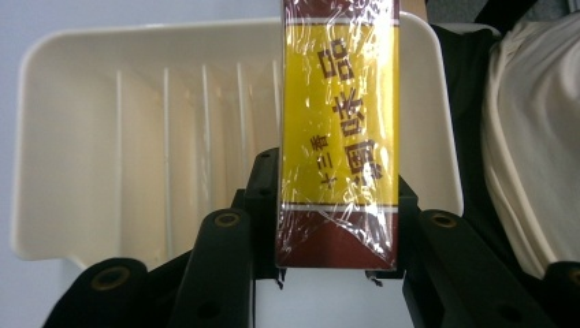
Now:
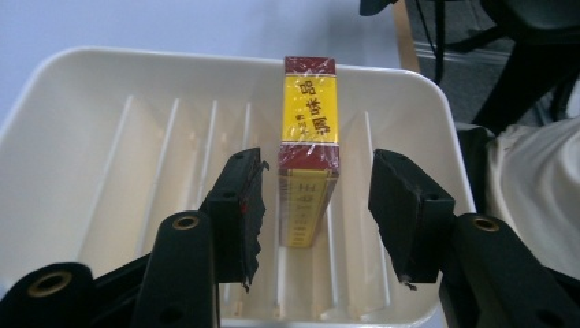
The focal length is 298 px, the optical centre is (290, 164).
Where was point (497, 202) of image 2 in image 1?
[491, 118]
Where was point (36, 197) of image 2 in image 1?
[68, 185]
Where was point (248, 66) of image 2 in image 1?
[232, 28]
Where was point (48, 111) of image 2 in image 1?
[49, 105]
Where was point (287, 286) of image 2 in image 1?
hidden
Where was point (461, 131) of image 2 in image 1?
[464, 37]
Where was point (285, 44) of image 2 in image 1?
out of view
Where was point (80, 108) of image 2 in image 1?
[75, 91]
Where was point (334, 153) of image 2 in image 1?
moved
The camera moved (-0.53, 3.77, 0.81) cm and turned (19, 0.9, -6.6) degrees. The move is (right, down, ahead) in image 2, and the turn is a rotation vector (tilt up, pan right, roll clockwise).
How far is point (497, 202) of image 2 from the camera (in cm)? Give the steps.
Match in image 1: (491, 118)
Lens distortion: small
Without the rotation = (491, 118) rotated by (-19, -0.9, 6.6) degrees = (486, 241)
Parallax in y = 241 - 202 = 39 px
Pixels from centre = 241 - 164 = 77 px
Depth = (focal length * move down - pixels from centre * move ahead) / parallax = (298 * 3.77 - 77 * 0.81) / 39 = (1123.46 - 62.37) / 39 = 1061.09 / 39 = 27.2 cm
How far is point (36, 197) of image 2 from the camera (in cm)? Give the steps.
Match in image 1: (68, 185)
Lens distortion: small
Without the rotation = (68, 185) rotated by (-19, -0.9, 6.6) degrees = (38, 262)
Parallax in y = 262 - 197 = 65 px
Pixels from centre = 262 - 164 = 98 px
Depth = (focal length * move down - pixels from centre * move ahead) / parallax = (298 * 3.77 - 98 * 0.81) / 65 = (1123.46 - 79.38) / 65 = 1044.08 / 65 = 16.1 cm
